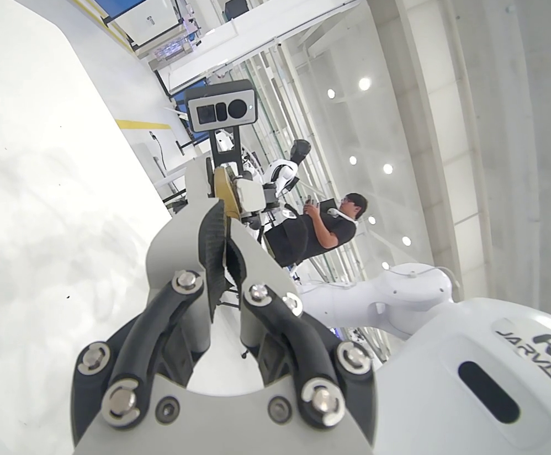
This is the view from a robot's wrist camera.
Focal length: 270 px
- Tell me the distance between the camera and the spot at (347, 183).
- ~5.93 meters
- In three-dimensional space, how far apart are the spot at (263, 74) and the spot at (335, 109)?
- ~1.65 meters
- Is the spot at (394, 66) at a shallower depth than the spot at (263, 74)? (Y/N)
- Y
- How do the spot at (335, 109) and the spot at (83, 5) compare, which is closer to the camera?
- the spot at (83, 5)
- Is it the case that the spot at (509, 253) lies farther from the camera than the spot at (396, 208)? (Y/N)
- N
